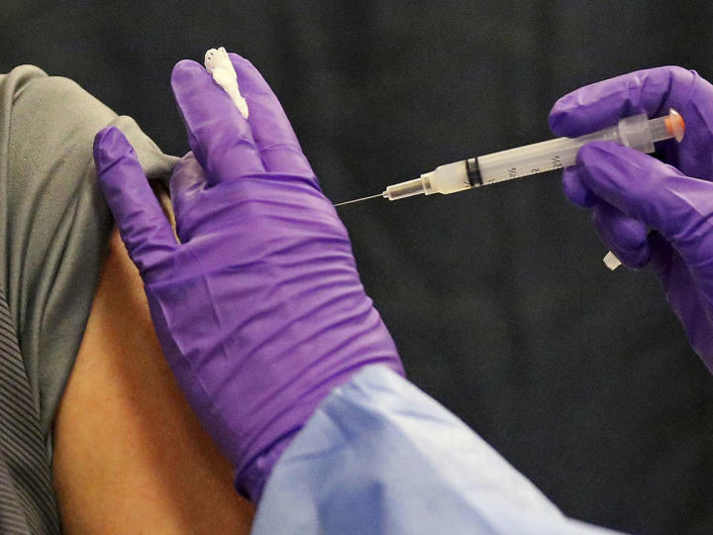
Question: i need the depth for the syringe seen at (534, 157)
Answer: 606 millimetres

Question: How much distance lies between the point at (57, 117) and the purple latex glove seen at (245, 272), point to point?
Answer: 113 millimetres

Question: which one closer to camera, the point at (366, 66) or the point at (57, 117)?
Answer: The point at (57, 117)

Question: How far is the purple latex glove seen at (245, 272) from me, looking through this camera?
Answer: 537 millimetres

Question: Length of the straight line joining the syringe seen at (534, 157) and the point at (366, 66)?
Answer: 184 millimetres

Question: Is the gap between the camera and the point at (24, 110) smaller than 700 millimetres? (yes/no)
Answer: Yes

